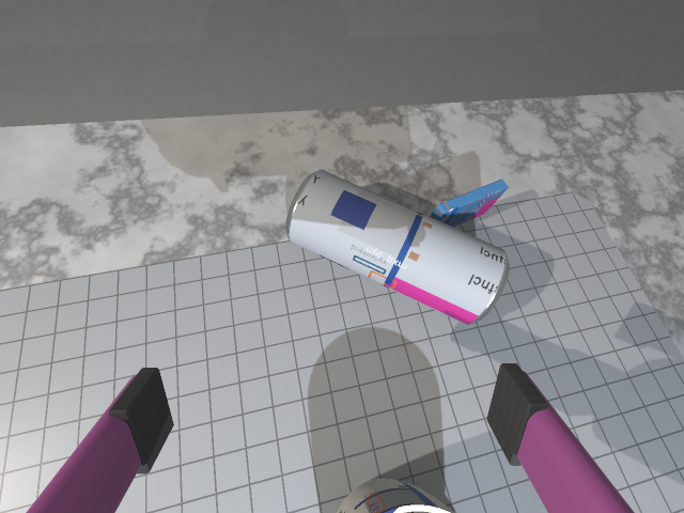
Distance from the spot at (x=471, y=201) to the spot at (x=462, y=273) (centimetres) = 6.2 cm
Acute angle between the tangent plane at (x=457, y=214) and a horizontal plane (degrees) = 90 degrees
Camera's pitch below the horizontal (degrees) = 66 degrees
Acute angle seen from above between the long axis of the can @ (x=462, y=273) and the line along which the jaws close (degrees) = 26 degrees
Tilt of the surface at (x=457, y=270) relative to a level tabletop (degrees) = 23 degrees
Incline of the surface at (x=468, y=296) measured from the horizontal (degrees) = 47 degrees
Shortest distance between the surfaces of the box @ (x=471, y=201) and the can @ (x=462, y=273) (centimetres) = 0.5 cm
